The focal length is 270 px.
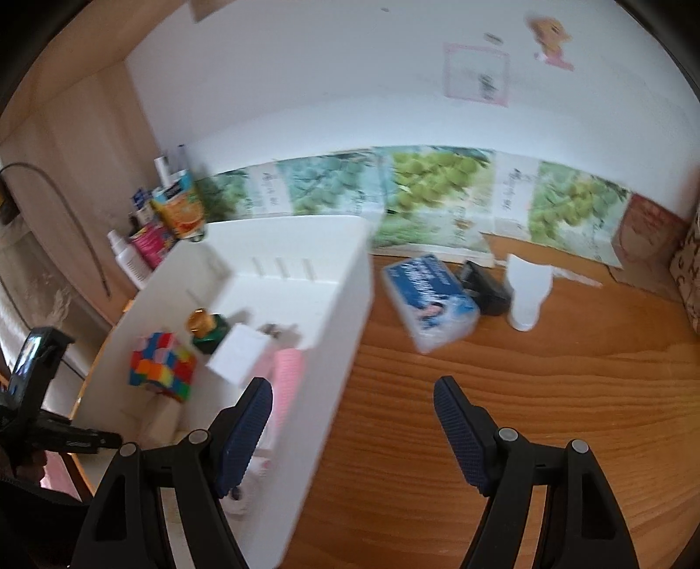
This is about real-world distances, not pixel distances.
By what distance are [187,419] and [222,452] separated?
0.218 metres

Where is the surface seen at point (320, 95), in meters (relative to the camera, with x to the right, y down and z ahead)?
(-0.041, -0.265, 0.257)

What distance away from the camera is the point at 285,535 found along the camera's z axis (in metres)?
0.136

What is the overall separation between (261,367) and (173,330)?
0.151m

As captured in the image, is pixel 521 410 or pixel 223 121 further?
pixel 223 121

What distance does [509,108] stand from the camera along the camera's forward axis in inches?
7.92

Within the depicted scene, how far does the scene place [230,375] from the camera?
213 mm

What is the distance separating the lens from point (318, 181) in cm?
36.5

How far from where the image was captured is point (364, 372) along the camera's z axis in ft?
0.749

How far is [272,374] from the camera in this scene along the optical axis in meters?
0.234

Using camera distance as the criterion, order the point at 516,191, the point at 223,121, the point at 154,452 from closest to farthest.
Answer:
the point at 154,452 → the point at 516,191 → the point at 223,121

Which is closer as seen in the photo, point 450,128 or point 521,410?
point 521,410

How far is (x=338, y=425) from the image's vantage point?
203 mm

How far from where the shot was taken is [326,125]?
0.953 feet

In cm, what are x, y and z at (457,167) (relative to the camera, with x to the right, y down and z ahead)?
(12.9, -17.7, 28.7)

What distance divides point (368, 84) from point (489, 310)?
0.282m

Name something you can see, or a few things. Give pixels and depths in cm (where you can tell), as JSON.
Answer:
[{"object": "white holder", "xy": [527, 289], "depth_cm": 22.5}, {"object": "white block", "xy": [239, 352], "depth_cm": 22.8}, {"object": "white bin", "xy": [311, 348]}]

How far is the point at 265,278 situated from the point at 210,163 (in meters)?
0.263
